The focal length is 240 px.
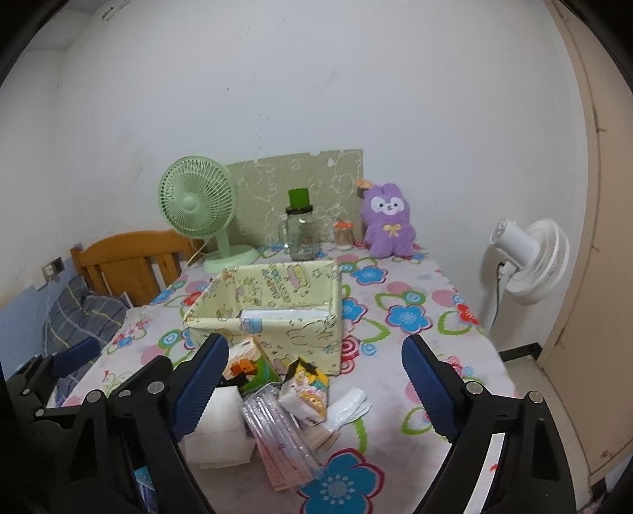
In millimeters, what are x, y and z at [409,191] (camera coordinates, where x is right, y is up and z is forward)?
(291, 243, 679)

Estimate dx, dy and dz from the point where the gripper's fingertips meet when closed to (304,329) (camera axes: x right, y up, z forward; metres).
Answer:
(-0.013, -0.028, 0.133)

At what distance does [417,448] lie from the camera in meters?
0.187

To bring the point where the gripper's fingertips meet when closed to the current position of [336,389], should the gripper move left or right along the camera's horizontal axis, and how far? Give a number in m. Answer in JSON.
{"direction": "right", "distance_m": 0.026}

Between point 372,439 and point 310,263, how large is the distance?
27.4cm

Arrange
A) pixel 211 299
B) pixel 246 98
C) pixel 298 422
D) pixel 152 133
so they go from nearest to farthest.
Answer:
pixel 298 422 → pixel 211 299 → pixel 246 98 → pixel 152 133

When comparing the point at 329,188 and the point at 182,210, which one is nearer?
the point at 182,210

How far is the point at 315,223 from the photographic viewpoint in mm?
632

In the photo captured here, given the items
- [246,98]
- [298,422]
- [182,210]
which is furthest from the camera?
[246,98]

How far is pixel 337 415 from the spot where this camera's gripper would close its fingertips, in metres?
0.157

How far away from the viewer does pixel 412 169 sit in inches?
25.53

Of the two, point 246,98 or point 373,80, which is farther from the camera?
point 246,98

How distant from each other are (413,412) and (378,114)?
71.8 cm

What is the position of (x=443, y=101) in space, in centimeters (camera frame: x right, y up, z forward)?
(39.7, 52.1, 53.5)

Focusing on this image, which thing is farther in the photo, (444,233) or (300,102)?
(444,233)

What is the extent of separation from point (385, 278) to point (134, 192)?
0.955m

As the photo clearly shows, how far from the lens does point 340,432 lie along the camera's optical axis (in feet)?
0.732

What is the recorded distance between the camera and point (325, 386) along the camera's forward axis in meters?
0.264

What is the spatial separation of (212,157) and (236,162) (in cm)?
8.9

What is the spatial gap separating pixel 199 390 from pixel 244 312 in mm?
370

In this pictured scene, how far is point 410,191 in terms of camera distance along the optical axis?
679 mm

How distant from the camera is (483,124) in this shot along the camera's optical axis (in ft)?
1.776

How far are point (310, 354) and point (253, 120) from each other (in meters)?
0.677

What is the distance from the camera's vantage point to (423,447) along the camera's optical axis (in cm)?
18.6

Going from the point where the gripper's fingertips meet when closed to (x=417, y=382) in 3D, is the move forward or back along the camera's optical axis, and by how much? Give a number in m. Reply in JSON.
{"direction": "back", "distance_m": 0.040}

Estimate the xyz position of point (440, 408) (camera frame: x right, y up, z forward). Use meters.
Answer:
(0.044, -0.048, 0.067)

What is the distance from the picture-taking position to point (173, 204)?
52.2 centimetres
